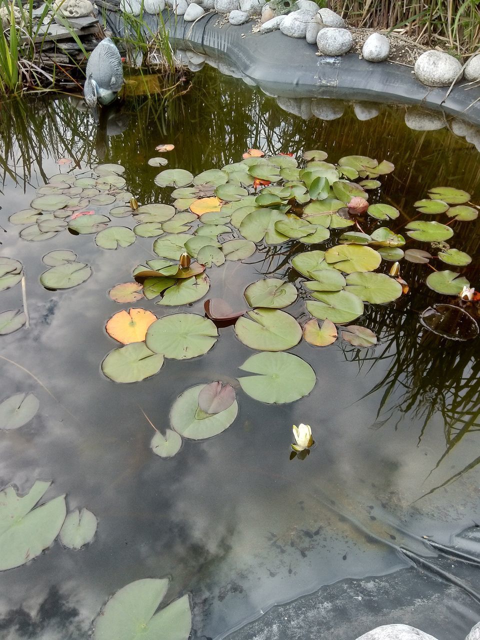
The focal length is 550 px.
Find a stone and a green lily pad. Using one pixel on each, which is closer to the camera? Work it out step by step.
Stone: pixel (437, 69), depth ~ 241.7 cm
Green lily pad: pixel (277, 377), depth ~ 128.8 cm
Depths: 128.8 < 241.7
Closer to the camera: green lily pad
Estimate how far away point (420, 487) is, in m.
1.157
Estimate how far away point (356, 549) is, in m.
1.096
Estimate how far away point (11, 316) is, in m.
1.423
